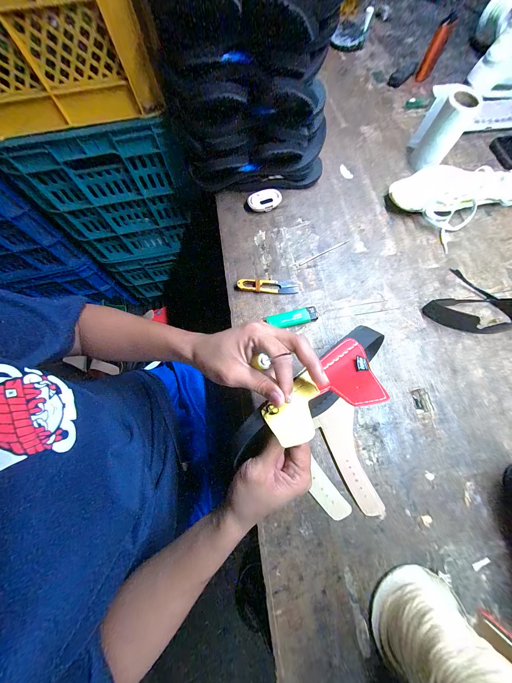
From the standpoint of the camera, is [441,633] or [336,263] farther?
[336,263]

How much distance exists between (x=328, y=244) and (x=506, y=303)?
0.29 metres

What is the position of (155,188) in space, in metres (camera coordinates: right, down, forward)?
(-0.221, -0.335, 0.492)

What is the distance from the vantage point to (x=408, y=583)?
253 millimetres

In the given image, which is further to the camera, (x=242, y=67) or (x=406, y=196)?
(x=406, y=196)

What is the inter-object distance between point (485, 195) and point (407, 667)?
2.150ft

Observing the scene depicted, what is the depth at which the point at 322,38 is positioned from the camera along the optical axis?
11.43 inches

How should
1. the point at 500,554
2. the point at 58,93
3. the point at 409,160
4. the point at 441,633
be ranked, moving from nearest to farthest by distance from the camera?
the point at 441,633
the point at 500,554
the point at 58,93
the point at 409,160

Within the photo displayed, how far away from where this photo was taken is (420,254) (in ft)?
1.29

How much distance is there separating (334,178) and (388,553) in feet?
2.01

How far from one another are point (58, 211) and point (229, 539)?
687 mm

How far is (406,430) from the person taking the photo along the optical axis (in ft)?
1.02

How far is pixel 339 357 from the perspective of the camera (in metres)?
0.26

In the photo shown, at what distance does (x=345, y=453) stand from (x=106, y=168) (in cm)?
64.5

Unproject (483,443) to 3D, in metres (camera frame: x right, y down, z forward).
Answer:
(0.307, 0.137, 0.302)

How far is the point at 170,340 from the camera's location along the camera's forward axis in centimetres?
28.0

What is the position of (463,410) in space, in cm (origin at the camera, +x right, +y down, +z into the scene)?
(29.3, 9.8, 31.6)

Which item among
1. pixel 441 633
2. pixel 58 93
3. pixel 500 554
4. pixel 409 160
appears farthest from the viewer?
pixel 409 160

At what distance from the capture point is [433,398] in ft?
1.06

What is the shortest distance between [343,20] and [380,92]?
26.7 cm

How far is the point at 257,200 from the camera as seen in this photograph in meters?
0.42

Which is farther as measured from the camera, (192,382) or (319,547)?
(192,382)

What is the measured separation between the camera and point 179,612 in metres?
0.25
